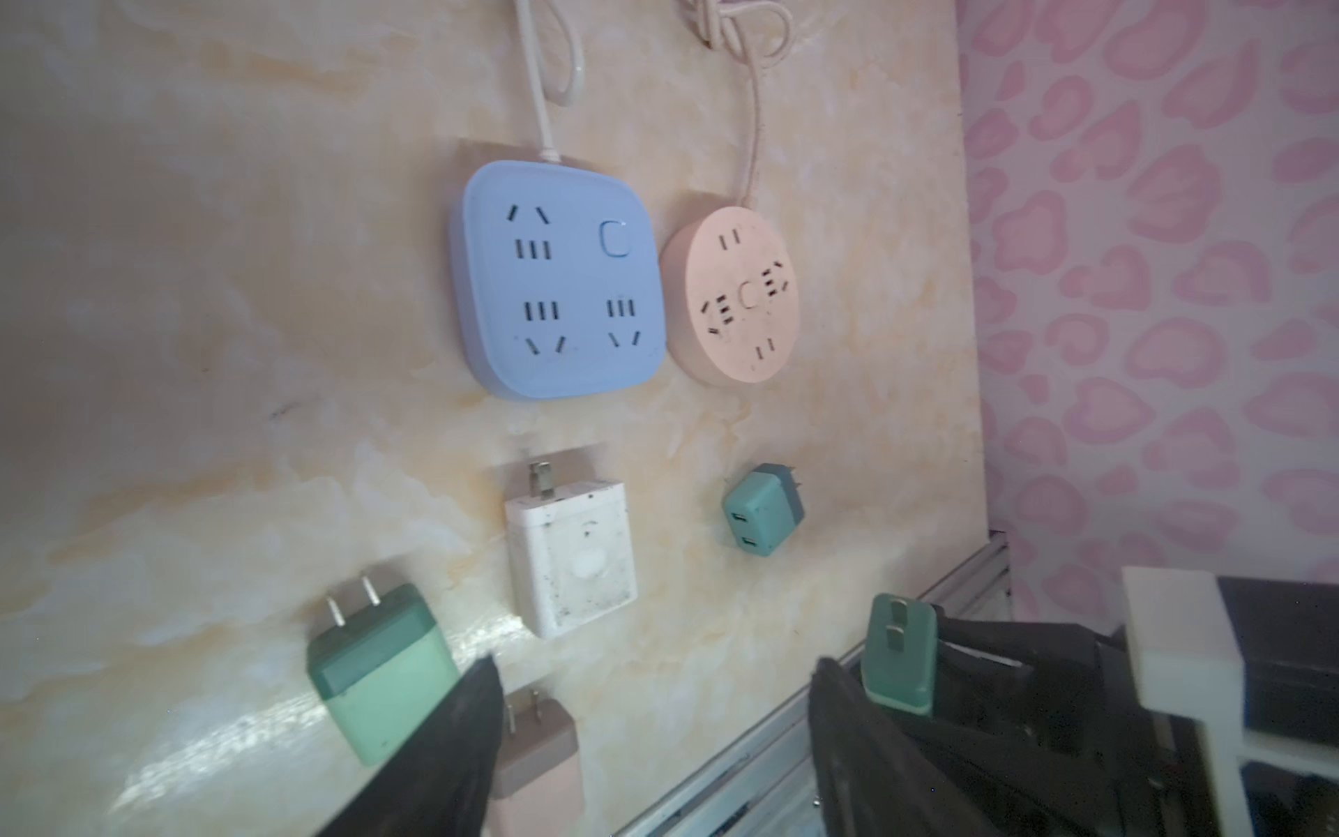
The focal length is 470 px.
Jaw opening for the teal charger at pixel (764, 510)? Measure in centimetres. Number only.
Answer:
5.4
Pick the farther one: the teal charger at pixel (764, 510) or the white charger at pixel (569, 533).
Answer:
teal charger
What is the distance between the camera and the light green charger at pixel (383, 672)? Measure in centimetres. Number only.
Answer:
17.3
